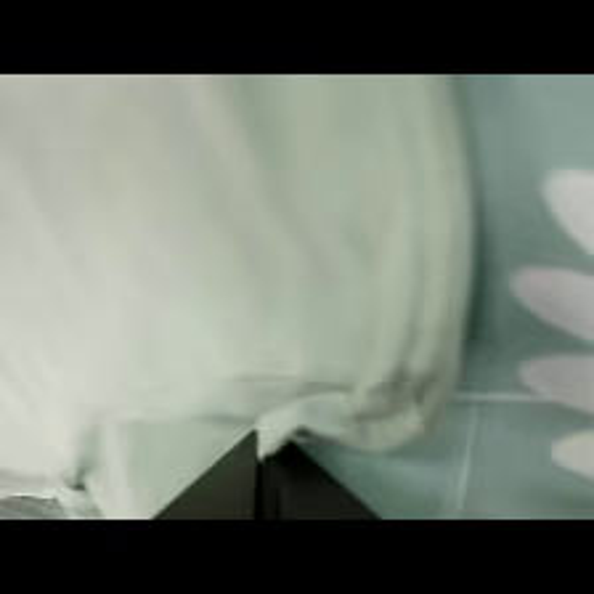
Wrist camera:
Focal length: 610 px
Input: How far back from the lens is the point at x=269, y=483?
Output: Around 17.9 centimeters.
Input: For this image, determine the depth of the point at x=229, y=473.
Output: Around 15.7 centimeters.
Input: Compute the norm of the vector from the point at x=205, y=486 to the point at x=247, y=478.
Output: Around 1.2 centimeters.
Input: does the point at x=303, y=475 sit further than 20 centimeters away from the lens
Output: No.
